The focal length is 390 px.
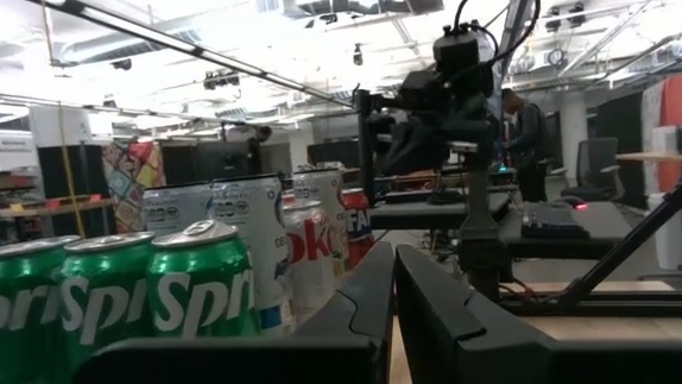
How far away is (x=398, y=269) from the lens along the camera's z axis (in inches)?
3.52

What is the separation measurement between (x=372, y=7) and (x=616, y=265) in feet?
12.104

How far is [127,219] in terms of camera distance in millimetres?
5250

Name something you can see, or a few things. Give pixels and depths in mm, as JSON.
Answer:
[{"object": "green cans", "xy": [106, 302], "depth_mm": 241}]

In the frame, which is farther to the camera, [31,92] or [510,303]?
[31,92]

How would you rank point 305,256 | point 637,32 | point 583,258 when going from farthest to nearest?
point 637,32, point 583,258, point 305,256

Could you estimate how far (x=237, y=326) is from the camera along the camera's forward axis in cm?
23.7

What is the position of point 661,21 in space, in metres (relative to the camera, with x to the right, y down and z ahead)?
(3.925, -2.086, 4.489)

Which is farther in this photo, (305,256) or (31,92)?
(31,92)

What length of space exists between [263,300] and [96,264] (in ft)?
0.388

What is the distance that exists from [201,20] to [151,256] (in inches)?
168.93

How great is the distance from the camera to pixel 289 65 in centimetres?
528.5

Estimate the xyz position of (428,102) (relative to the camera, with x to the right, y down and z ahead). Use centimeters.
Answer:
(11.1, -11.3, 48.2)

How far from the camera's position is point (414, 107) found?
49.7 centimetres

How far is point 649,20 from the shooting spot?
4.532 metres

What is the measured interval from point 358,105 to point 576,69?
16.379 ft

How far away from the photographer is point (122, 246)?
253mm

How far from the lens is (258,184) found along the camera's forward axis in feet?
1.016
